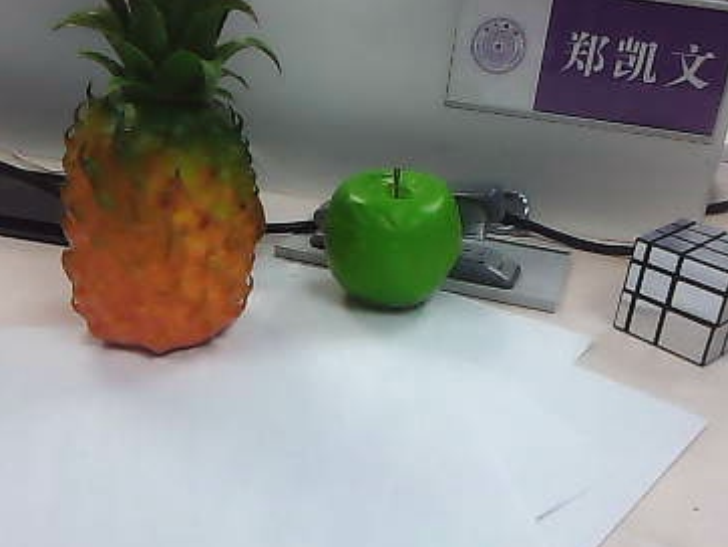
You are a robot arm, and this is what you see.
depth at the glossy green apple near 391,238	0.49 m
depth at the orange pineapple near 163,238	0.43 m
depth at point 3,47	0.70 m
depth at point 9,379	0.43 m
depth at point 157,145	0.42 m
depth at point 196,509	0.36 m
